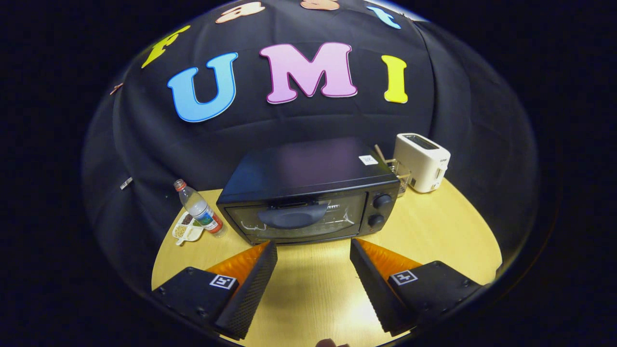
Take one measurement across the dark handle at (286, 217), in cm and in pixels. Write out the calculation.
True span ≈ 10.2 cm
Edges: (259, 219), (324, 215)
Span in the image = √((324 - 259)² + (219 - 215)²) = 65 px
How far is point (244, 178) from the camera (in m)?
0.277
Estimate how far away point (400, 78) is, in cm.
53.8
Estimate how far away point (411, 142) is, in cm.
43.4
